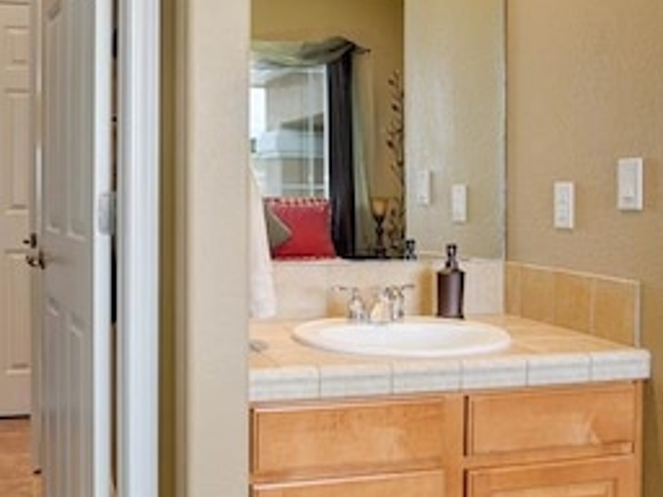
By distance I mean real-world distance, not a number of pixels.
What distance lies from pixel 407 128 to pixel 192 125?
103 cm

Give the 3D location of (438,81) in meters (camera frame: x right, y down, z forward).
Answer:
(0.31, -0.50, 2.45)

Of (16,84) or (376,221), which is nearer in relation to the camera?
(376,221)

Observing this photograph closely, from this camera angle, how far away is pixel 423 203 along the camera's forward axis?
2.44m

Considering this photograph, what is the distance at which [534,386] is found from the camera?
6.15 ft

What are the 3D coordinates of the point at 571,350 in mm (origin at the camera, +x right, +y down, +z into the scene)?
(522, 222, 1948)

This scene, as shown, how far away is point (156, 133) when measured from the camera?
1652 mm

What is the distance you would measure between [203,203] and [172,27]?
42 centimetres

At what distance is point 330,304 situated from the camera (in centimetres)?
226

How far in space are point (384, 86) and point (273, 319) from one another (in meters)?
0.76

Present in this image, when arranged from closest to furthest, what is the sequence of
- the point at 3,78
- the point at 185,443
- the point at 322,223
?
the point at 185,443 < the point at 322,223 < the point at 3,78

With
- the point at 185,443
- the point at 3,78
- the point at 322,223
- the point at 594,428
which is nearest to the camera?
the point at 185,443

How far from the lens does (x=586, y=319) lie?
215 cm

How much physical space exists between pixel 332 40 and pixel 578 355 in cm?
107

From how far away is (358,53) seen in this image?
236cm

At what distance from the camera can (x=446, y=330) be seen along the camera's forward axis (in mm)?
2133

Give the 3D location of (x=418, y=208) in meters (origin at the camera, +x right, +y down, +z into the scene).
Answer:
(0.24, -0.12, 2.43)

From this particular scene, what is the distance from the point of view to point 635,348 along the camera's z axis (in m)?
2.00

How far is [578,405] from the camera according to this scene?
1926 mm

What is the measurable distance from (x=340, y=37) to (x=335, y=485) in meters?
1.25

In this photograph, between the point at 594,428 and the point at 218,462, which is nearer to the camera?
the point at 218,462

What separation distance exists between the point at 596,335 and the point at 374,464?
0.70 metres
